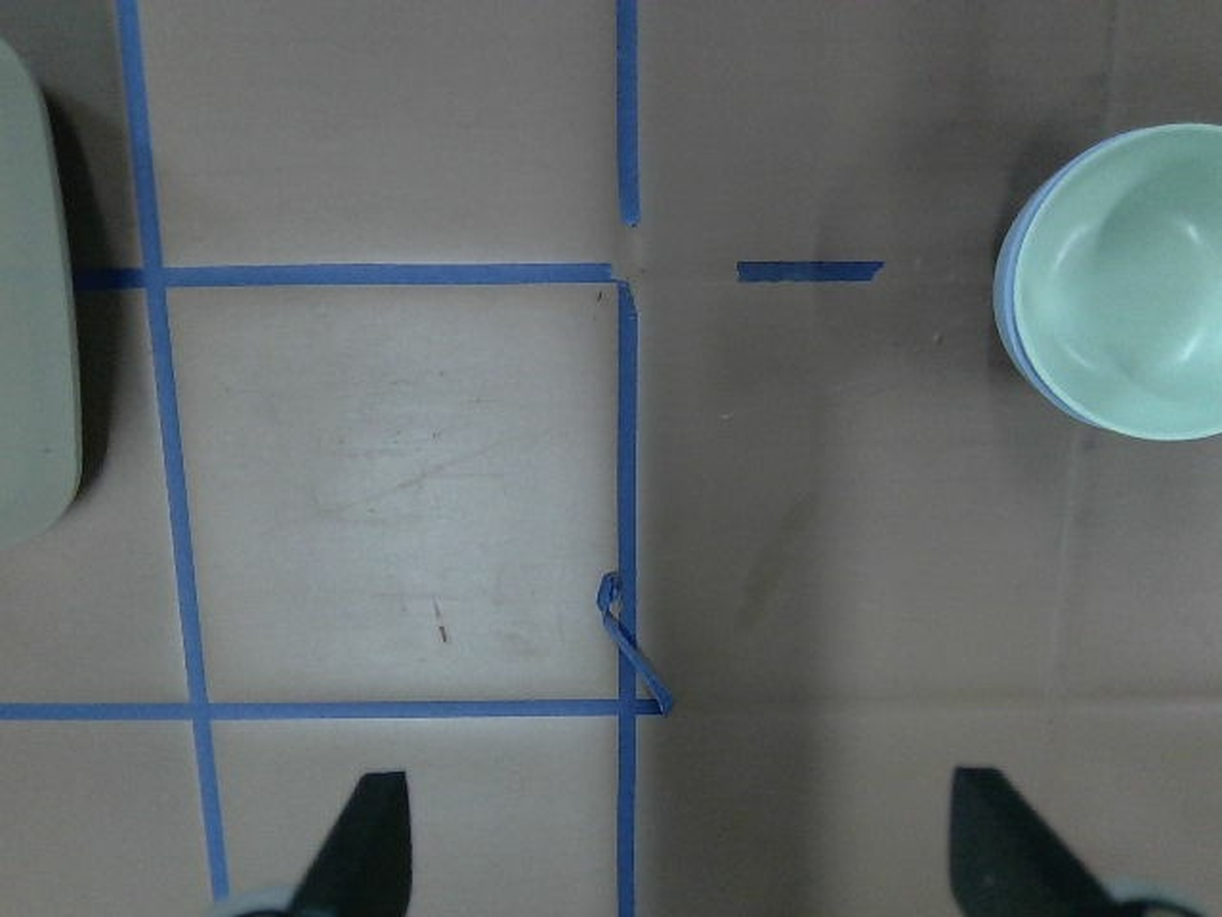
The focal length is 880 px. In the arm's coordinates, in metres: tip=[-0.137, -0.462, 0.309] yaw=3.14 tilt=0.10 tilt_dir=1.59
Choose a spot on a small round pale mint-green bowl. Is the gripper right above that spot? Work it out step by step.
Small round pale mint-green bowl: pixel (1110, 266)
Where the gripper would land: (638, 451)
Gap right in the picture ≈ 0.237 m
Gap up in the picture ≈ 0.092 m
Picture right, in the arm's axes = (cos(yaw), sin(yaw)) = (cos(3.14), sin(3.14)) = (-1.000, 0.002)
Picture up, in the arm's axes = (-sin(yaw), cos(yaw)) = (-0.002, -1.000)
Move = gap right × picture right + gap up × picture up = 0.237 × (-1.000, 0.002) + 0.092 × (-0.002, -1.000) = (-0.237, -0.092) m
Goal = tip + move = (-0.137, -0.462) + (-0.237, -0.092) = (-0.374, -0.554) m
Length of the move = √((-0.237)² + (-0.092)²) = 0.254 m
Lined up (within 0.02 m)? 0.254 ≥ 0.02, so no
